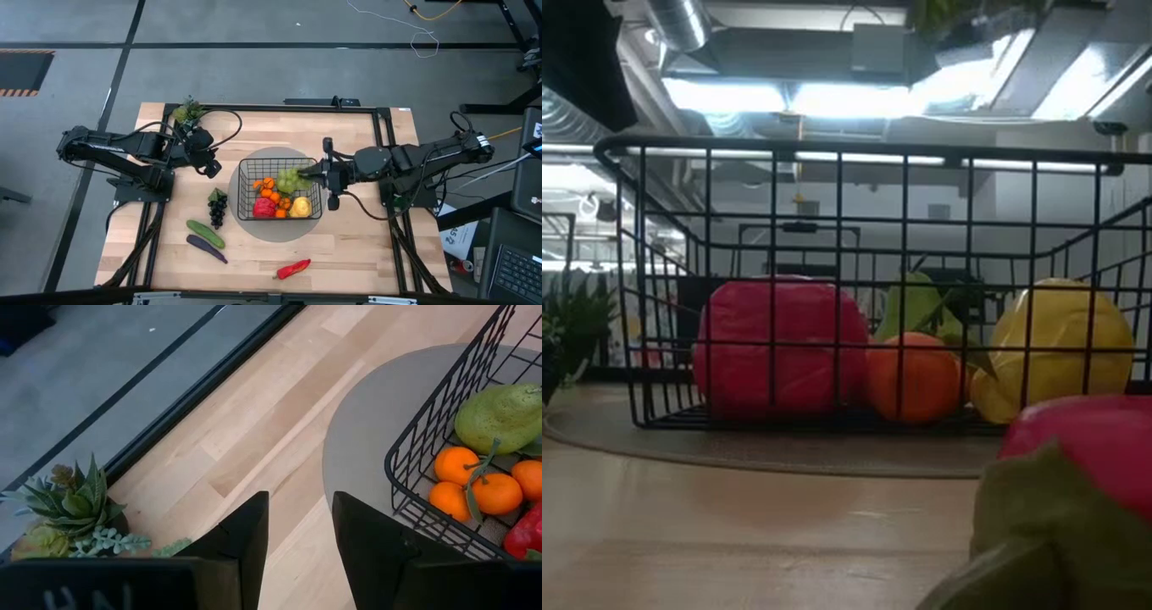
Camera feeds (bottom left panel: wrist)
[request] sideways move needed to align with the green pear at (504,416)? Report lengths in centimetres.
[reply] Probably 22.0 centimetres to the right.
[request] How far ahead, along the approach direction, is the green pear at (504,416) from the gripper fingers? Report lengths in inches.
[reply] 6.8 inches along the approach axis.
